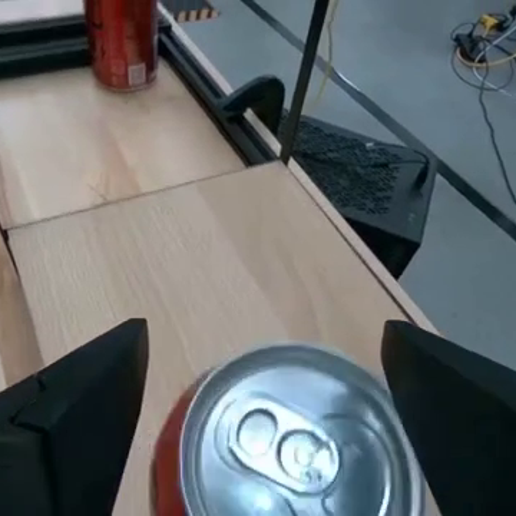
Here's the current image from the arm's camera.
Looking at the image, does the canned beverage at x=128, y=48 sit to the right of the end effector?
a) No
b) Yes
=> a
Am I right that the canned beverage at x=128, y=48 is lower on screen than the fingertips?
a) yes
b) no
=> b
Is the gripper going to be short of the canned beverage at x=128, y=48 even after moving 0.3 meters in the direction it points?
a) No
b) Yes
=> b
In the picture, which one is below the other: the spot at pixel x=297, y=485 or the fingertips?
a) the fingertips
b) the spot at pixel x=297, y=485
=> b
